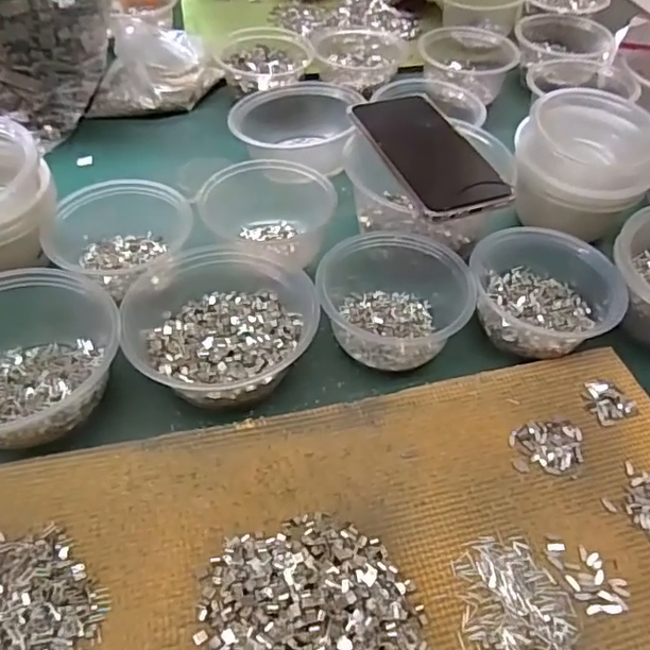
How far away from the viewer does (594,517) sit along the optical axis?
37.5 centimetres

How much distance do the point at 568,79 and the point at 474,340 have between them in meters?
0.436

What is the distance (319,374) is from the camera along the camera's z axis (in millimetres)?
450

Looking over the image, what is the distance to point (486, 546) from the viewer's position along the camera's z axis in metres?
0.360

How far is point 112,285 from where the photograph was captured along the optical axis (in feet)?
1.613

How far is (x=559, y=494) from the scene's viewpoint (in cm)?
38.6

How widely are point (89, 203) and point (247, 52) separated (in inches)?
12.37

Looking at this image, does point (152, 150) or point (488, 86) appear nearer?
point (152, 150)

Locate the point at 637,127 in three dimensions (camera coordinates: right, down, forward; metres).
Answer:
(0.275, -0.173, 0.525)

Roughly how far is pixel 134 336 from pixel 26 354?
0.102m

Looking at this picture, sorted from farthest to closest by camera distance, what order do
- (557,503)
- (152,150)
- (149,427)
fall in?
(152,150), (149,427), (557,503)

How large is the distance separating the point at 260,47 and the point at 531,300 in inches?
17.67

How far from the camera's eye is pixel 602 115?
54.1 centimetres

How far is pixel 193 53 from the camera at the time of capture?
2.210ft

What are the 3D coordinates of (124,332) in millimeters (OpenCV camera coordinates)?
(-134, 5, 400)

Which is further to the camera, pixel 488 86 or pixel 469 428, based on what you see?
pixel 488 86

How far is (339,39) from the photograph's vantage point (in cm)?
78.3

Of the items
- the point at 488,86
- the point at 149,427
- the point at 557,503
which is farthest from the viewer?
the point at 488,86

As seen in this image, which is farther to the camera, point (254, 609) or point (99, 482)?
point (99, 482)

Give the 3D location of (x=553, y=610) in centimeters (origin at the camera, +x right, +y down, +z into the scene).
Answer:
(12.9, 16.1, 33.7)

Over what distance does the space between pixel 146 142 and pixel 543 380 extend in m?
0.482

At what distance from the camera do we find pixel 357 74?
28.10 inches

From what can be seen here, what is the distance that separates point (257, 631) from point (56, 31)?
1.883ft
